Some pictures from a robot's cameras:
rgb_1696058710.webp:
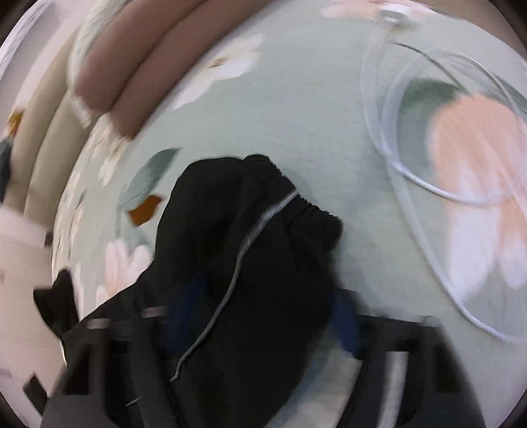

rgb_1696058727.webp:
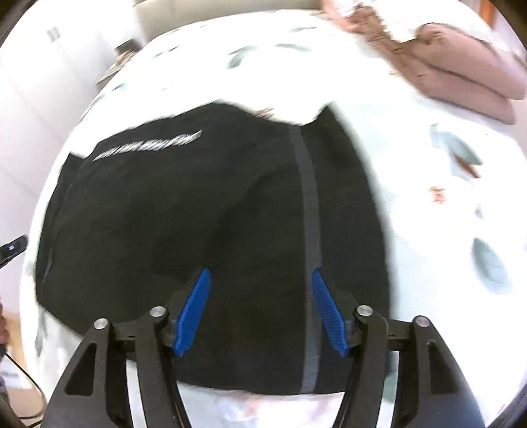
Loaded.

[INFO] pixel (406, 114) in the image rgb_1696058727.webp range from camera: 329mm
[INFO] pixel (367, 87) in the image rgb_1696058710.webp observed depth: 147mm
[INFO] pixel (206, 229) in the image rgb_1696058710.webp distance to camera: 120mm
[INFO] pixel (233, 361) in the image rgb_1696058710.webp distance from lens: 98mm
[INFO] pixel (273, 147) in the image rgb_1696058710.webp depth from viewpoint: 176mm
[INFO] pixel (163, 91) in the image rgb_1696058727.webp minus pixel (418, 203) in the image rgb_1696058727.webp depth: 209mm
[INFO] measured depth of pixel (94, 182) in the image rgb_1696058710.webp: 496mm
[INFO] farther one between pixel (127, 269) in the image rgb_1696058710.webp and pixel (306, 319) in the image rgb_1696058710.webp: pixel (127, 269) in the image rgb_1696058710.webp
